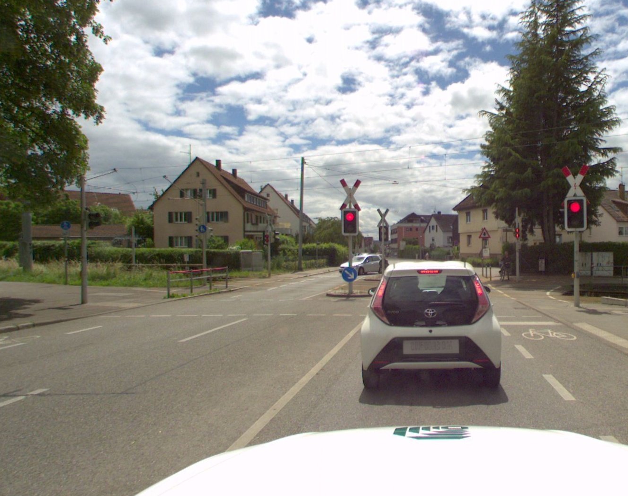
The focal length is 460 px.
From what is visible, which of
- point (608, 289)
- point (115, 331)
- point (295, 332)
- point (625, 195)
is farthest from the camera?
point (625, 195)

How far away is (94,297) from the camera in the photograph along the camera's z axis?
62.5ft

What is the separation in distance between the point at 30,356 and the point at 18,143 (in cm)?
620

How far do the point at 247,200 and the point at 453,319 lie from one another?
5944 centimetres

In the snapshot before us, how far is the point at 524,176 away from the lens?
2262 centimetres

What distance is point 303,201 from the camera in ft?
139

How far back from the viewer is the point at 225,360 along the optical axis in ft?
23.7

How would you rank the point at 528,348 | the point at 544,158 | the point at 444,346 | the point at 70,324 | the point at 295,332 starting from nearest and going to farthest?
the point at 444,346, the point at 528,348, the point at 295,332, the point at 70,324, the point at 544,158

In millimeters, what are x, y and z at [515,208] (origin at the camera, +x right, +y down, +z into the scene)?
(11570, -2245, 24472)

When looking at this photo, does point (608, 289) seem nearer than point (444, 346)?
No

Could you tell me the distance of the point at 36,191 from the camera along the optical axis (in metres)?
17.5

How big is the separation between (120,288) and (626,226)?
2140 inches

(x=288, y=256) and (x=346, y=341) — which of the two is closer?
(x=346, y=341)

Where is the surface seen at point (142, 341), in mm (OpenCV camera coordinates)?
(-2980, 1694, 9467)

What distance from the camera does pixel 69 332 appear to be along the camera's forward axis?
36.8 feet

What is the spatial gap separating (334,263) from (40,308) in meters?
42.5

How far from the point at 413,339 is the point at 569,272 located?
23.9m

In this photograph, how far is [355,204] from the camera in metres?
17.7

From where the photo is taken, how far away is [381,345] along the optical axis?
5.09 meters

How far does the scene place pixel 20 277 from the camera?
28.0 meters

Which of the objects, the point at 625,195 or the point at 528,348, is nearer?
the point at 528,348

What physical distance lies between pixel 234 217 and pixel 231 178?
11.1m

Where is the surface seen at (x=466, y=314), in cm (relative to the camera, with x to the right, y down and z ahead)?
(174, 74, 495)
